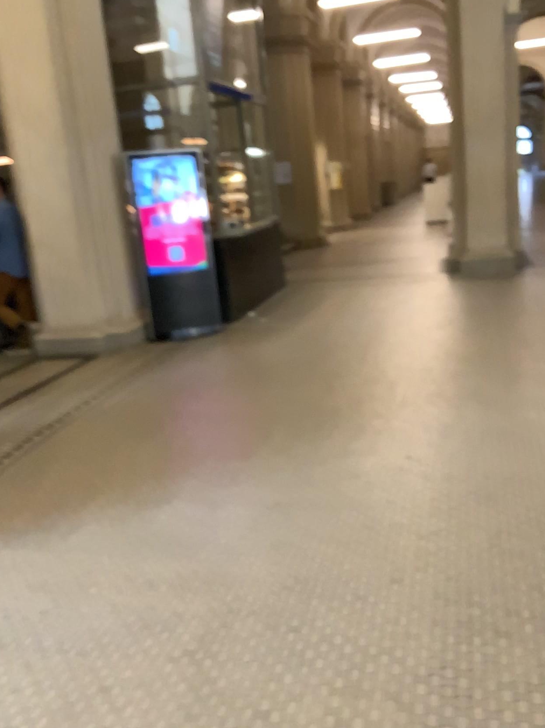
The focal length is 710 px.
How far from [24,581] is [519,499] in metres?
2.10

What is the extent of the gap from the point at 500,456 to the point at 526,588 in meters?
1.18

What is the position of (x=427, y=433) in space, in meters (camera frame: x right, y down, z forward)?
(0.87, 0.39, 3.94)

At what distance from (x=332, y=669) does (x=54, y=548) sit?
4.84ft

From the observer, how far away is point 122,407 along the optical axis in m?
5.00

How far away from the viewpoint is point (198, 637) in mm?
2363

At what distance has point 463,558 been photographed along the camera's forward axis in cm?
266

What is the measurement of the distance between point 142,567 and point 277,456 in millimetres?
1196

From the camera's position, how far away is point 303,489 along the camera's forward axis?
3416 millimetres

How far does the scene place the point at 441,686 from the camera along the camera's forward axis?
2.02 metres

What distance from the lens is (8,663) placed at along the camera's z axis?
2336 mm

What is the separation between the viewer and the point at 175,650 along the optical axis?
231 cm

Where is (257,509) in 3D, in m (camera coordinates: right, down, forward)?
(-0.07, 0.67, 3.26)

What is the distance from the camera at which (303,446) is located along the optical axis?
3948mm

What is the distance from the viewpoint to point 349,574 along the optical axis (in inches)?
104

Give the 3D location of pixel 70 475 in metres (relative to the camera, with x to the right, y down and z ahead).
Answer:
(-1.10, 0.61, 3.87)
